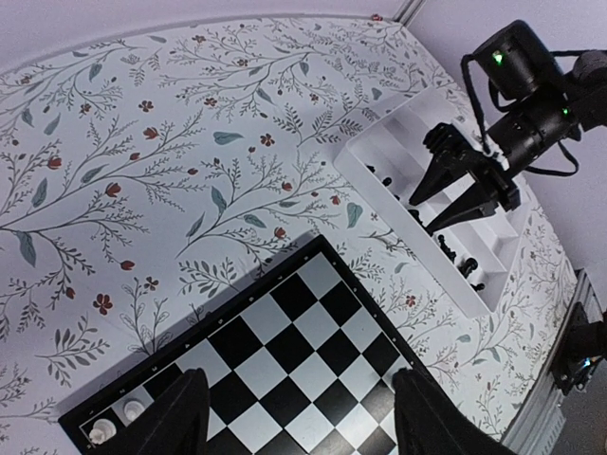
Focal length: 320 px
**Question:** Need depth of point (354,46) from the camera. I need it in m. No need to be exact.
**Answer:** 0.50 metres

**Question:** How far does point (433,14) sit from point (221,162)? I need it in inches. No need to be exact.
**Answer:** 26 inches

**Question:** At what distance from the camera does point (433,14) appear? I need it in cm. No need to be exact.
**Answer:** 61 centimetres

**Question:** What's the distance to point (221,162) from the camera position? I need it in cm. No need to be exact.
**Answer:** 32 centimetres

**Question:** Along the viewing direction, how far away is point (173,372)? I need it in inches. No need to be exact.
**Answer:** 8 inches

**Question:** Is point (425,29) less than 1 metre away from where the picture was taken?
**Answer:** yes

